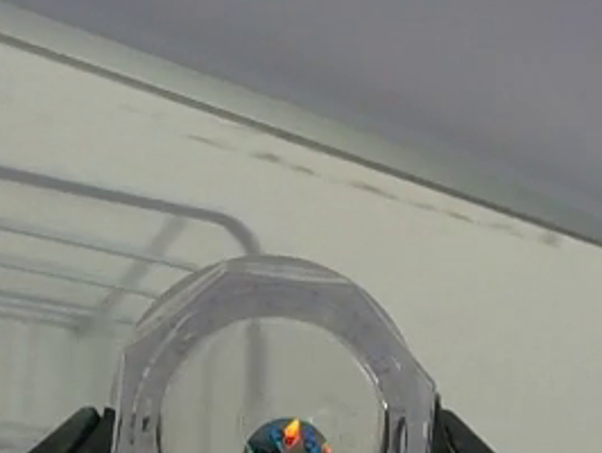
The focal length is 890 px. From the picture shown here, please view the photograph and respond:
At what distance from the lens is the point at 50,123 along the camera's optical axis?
0.466 meters

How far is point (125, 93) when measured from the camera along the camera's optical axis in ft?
1.634

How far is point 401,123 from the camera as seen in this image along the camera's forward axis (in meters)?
0.591

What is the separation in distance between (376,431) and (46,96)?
387 millimetres

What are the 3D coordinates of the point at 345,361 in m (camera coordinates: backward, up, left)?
(-0.128, -0.020, -0.006)

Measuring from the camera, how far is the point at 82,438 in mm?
134

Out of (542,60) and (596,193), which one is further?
(596,193)

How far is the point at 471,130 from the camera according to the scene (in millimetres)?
596

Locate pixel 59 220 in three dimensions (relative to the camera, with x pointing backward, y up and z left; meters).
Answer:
(-0.447, 0.002, 0.121)

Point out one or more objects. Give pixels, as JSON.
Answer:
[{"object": "clear faceted glass", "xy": [274, 426]}]

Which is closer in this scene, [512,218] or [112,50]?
[112,50]

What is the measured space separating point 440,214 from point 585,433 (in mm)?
178

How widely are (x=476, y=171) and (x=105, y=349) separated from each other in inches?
12.21

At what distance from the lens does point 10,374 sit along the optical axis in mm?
404

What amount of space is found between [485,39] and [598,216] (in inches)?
8.94

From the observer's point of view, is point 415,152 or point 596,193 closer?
point 415,152

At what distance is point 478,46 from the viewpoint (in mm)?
523

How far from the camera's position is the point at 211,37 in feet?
1.701
